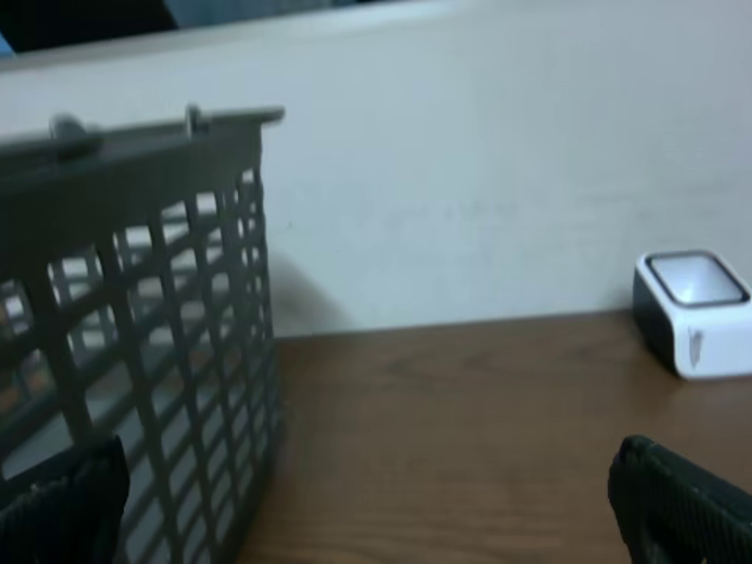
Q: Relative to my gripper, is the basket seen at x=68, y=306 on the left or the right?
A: I'd say left.
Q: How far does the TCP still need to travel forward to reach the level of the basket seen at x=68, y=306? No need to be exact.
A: I'd say 79 millimetres.
